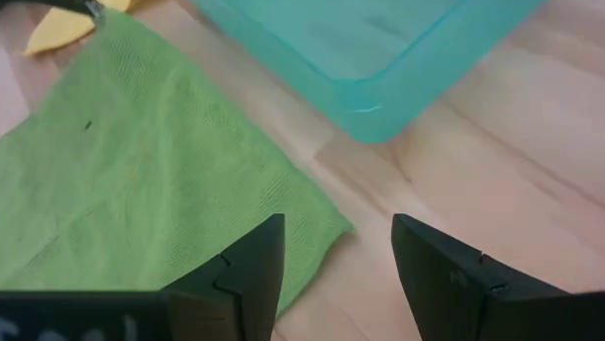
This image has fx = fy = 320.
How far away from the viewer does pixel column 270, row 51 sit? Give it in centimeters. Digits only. 22.4
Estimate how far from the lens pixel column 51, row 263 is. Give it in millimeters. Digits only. 220
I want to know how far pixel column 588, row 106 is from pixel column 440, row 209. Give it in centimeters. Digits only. 9.2
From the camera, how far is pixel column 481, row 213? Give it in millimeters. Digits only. 152
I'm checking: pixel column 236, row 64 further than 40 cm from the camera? no
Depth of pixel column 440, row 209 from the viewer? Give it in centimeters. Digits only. 15.9
